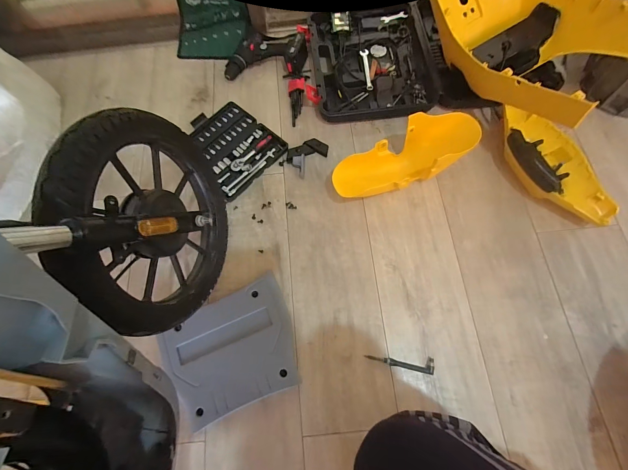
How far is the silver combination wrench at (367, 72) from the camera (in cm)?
85.3
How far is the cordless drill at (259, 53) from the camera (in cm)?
88.2
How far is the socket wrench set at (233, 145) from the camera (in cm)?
81.2
